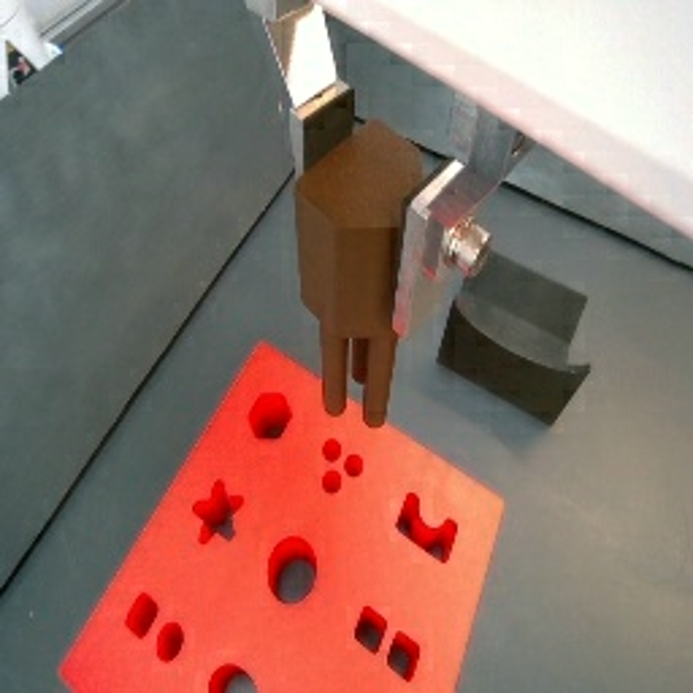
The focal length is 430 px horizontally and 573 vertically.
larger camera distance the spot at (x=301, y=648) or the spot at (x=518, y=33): The spot at (x=301, y=648)
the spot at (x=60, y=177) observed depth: 0.38 m
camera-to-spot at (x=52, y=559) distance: 0.35 m
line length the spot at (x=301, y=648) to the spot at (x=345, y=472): 0.10 m
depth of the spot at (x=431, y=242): 0.11 m
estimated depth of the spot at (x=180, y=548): 0.31 m
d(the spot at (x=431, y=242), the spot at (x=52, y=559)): 0.39 m
